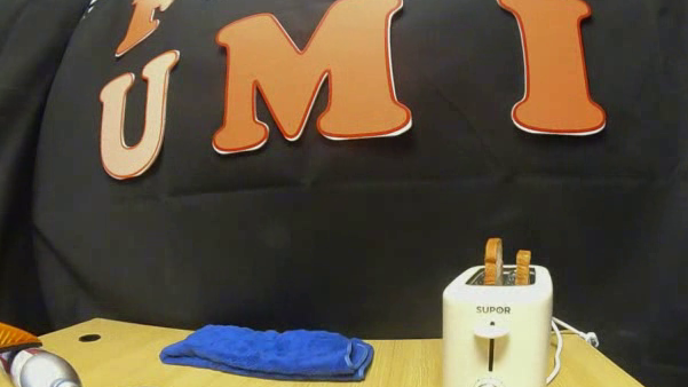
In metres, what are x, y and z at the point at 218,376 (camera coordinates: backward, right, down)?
(-0.539, -0.222, 0.332)

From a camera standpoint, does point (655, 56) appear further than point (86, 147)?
No

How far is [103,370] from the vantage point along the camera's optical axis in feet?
1.773

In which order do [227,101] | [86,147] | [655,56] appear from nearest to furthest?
[655,56]
[227,101]
[86,147]

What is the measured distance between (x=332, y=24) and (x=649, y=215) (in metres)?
0.647

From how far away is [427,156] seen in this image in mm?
587

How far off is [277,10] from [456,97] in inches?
15.25

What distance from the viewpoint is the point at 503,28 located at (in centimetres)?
52.6

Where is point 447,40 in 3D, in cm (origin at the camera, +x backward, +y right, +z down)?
(-55.7, 15.5, -29.2)

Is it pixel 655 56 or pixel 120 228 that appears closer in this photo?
pixel 655 56

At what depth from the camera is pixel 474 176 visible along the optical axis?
1.864 feet

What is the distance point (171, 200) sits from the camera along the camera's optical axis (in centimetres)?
74.0

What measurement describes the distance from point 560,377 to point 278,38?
79.6 cm

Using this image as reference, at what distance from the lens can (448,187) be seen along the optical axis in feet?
1.911

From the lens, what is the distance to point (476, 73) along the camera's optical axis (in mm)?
549

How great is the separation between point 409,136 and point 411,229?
0.171 metres

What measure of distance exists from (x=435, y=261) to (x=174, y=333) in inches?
24.47

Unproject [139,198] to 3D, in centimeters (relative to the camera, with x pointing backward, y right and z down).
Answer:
(-76.8, -46.2, -1.2)

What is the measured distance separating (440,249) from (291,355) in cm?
32.1

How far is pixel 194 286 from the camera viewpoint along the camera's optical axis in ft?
2.450

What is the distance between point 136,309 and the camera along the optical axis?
81.3 centimetres

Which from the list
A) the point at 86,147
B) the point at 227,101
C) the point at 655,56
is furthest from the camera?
the point at 86,147
